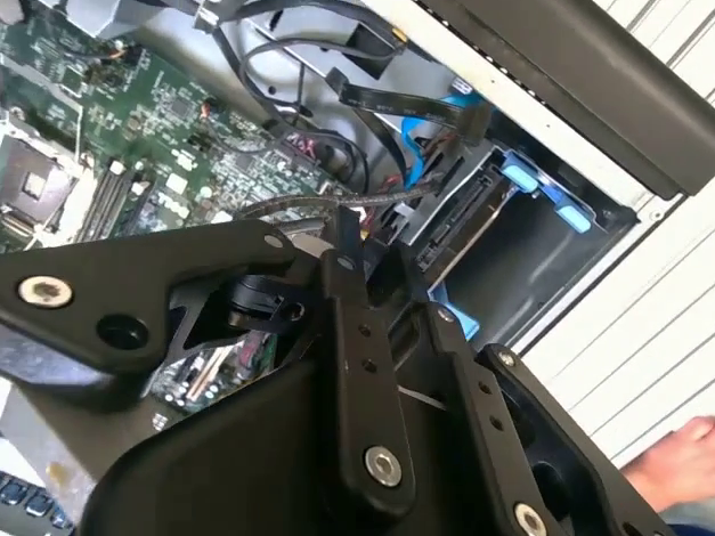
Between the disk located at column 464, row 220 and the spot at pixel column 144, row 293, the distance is 16.2 cm.
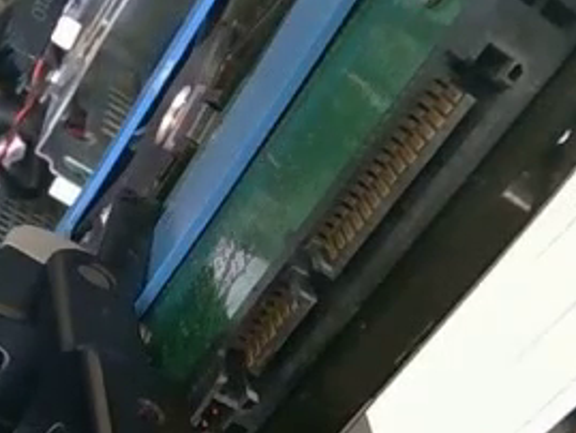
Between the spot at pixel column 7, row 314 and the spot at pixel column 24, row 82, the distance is 23.4 cm.
